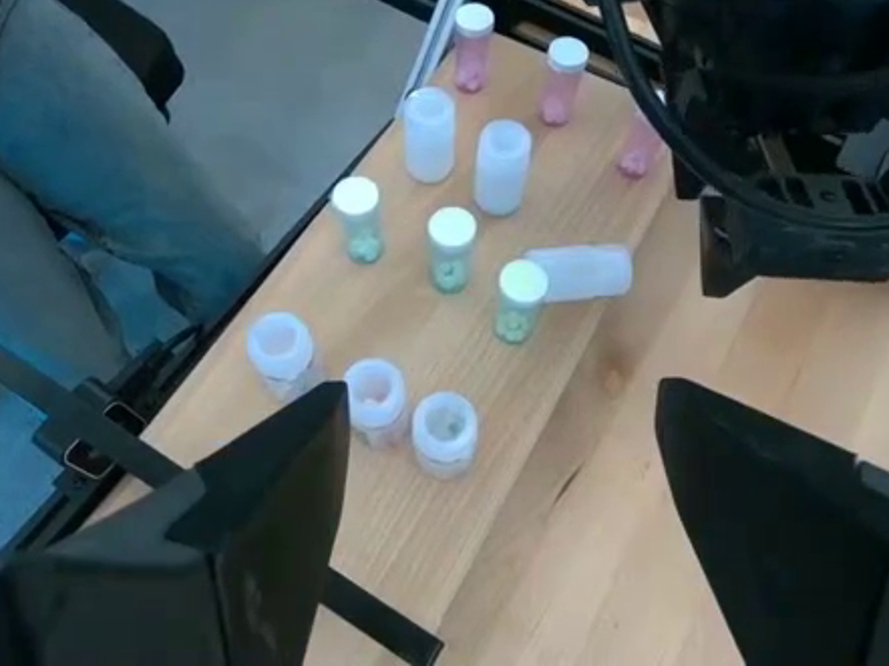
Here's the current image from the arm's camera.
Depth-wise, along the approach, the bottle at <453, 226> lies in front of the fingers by 26 cm.
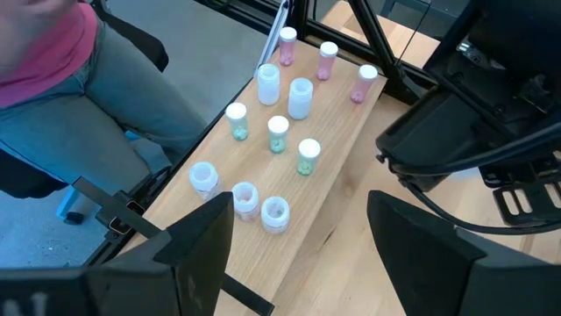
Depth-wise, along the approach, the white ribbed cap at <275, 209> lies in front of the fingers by 18 cm.
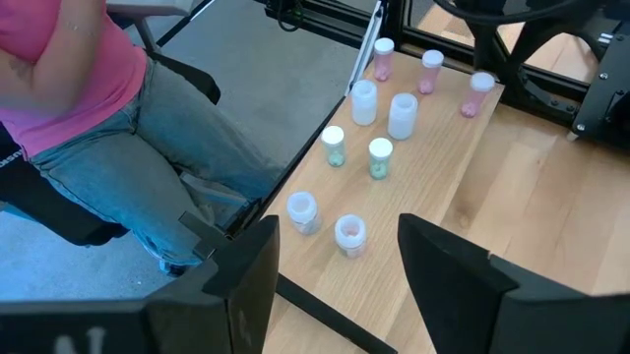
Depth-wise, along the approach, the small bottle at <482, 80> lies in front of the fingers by 31 cm.
